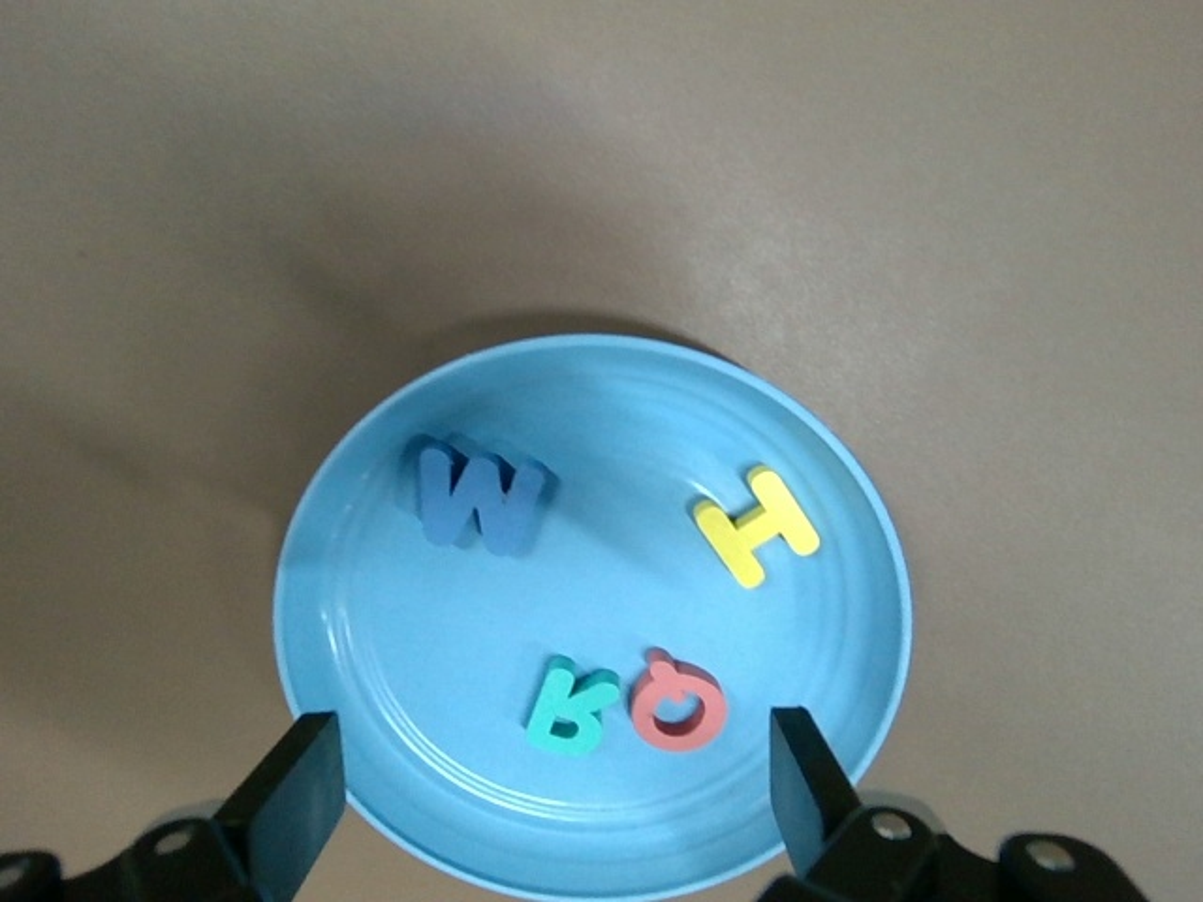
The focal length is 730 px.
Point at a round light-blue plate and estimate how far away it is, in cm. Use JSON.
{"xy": [378, 622], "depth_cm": 24.1}
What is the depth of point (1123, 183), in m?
0.210
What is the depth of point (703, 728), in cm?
24.8
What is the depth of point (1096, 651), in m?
0.251
